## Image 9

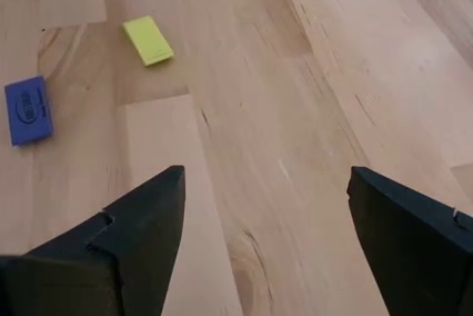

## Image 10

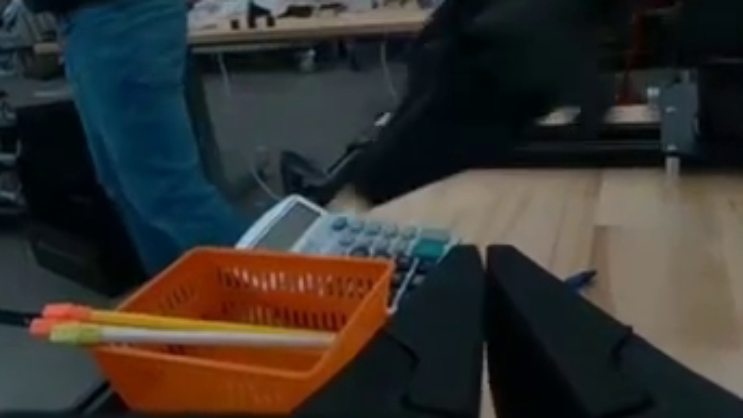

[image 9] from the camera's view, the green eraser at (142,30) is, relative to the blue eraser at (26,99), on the right.
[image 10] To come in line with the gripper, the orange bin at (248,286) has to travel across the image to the right.
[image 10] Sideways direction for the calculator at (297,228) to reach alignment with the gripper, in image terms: right.
